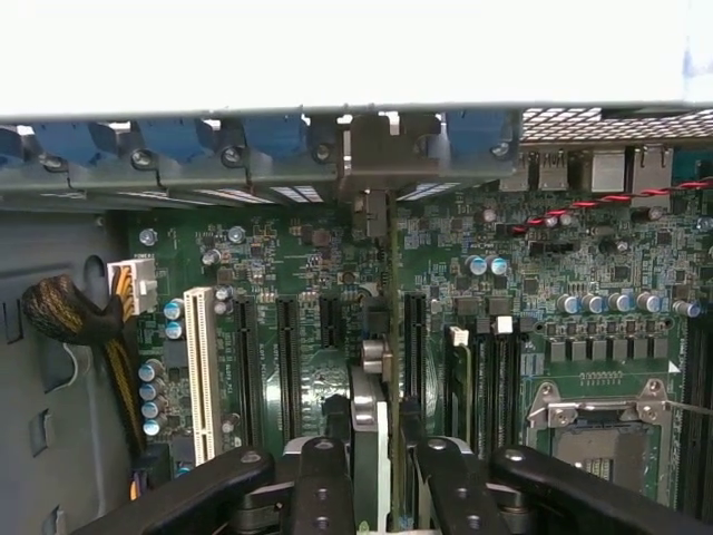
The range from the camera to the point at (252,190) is 114 mm.
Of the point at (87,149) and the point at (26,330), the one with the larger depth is the point at (26,330).
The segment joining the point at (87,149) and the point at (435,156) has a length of 74 mm.
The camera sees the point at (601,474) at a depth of 226 mm.
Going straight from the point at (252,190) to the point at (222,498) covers 72 mm.
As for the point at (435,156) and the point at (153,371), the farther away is the point at (153,371).
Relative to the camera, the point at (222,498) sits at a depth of 88 mm.
